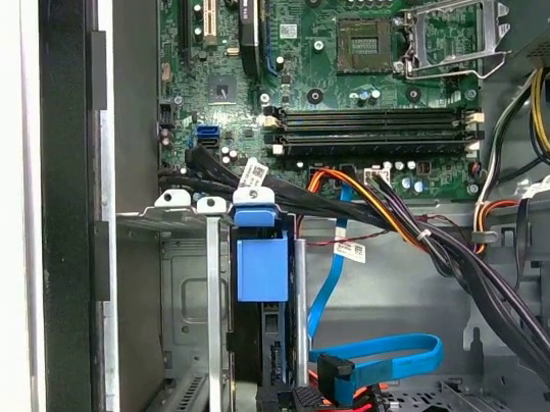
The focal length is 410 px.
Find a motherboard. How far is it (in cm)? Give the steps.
Pixel: (297, 86)
Edges: (160, 97), (480, 100)
Span in the image = √((480 − 160)² + (100 − 97)²) = 320 px
Physical span ≈ 24.7 cm
Depth = focal length × physical span / span in the image = 410 × 24.7 / 320 = 31.6 cm
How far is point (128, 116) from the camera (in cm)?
23.8
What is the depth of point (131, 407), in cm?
22.6
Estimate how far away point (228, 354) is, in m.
0.177
